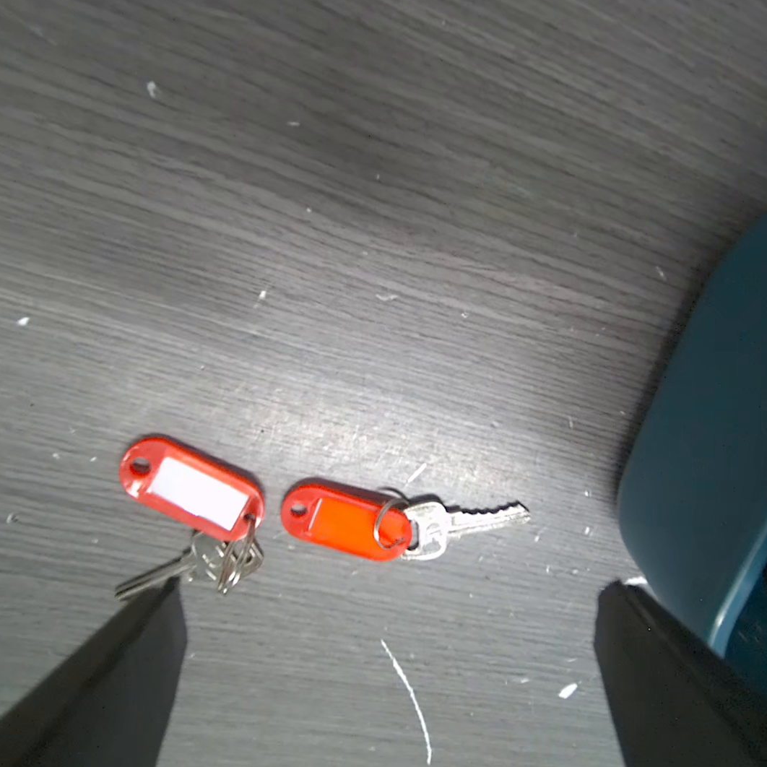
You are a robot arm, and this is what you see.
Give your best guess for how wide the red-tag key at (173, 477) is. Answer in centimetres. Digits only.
2.3
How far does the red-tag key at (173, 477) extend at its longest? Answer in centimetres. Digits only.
4.8
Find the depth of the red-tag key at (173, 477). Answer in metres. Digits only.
0.158
